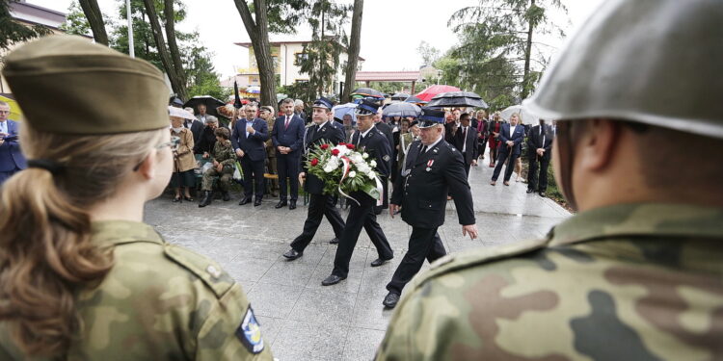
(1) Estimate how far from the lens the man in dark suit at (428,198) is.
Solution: About 370.7 cm.
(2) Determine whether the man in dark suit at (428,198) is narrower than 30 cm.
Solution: No.
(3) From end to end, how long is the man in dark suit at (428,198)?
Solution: About 164.3 cm.
